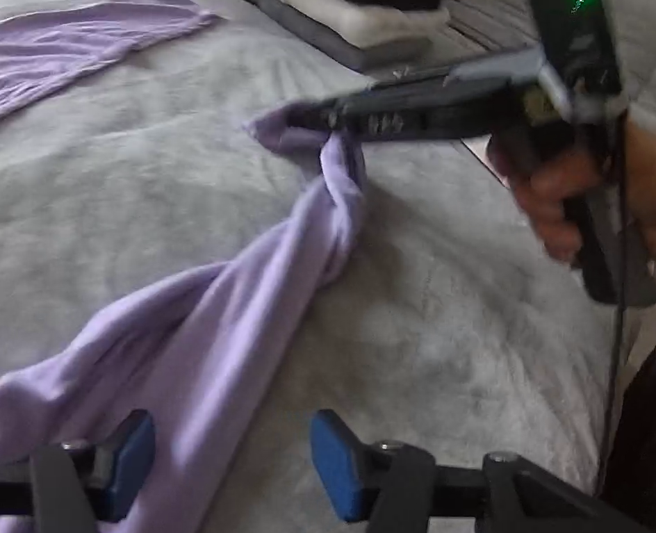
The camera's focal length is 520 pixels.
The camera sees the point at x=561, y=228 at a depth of 24.4 cm.
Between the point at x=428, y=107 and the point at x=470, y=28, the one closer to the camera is the point at x=428, y=107.
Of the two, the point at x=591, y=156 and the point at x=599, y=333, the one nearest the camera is the point at x=591, y=156.
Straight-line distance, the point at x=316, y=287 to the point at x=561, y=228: 12.9 cm.
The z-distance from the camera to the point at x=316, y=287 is 22.1 cm.
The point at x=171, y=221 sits 23.1 cm from the camera.
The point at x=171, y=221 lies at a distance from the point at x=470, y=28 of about 62.5 cm.
